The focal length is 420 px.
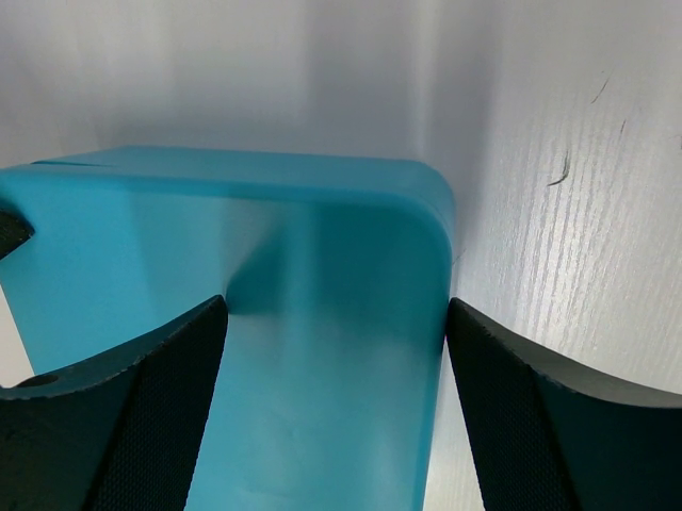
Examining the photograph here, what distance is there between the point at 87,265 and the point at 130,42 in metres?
0.108

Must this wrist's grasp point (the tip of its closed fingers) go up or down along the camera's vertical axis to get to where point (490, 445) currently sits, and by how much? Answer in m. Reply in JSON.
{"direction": "down", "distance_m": 0.030}

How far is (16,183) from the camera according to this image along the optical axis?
6.06 inches

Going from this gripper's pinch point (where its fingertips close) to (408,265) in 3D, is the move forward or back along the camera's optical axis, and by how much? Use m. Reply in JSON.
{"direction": "back", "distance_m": 0.019}

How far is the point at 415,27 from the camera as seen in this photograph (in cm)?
16.1

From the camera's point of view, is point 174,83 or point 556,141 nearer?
point 556,141

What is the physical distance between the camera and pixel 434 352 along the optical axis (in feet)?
0.463

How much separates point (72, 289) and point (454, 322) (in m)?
0.148

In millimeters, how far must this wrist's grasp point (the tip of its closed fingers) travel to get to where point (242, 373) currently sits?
46

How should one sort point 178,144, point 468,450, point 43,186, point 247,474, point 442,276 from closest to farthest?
point 442,276 < point 43,186 < point 247,474 < point 178,144 < point 468,450

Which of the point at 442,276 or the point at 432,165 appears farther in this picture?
the point at 432,165

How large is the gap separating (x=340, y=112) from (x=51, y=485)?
0.158 meters

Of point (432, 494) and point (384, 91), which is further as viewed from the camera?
point (432, 494)

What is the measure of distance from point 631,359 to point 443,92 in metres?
0.147

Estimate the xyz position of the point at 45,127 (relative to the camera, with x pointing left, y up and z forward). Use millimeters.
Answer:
(159, 69, 221)

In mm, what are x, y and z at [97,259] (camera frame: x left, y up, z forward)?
(94, -2, 158)

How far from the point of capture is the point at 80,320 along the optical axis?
0.565ft

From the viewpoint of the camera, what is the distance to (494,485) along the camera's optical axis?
100mm

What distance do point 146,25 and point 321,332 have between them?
0.525ft

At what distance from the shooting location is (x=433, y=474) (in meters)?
0.245

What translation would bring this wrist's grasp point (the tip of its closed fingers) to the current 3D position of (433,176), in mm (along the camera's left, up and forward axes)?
(-40, 50, 20)

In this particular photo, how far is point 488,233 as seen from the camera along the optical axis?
0.184 metres

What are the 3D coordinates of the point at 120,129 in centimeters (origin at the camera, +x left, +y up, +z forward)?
(11.3, 6.4, 21.0)

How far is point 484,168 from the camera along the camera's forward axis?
0.571ft

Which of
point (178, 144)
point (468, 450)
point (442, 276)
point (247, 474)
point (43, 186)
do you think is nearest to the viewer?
point (442, 276)

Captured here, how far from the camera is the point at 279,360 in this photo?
0.504 ft

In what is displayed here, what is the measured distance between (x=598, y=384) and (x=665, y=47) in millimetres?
137
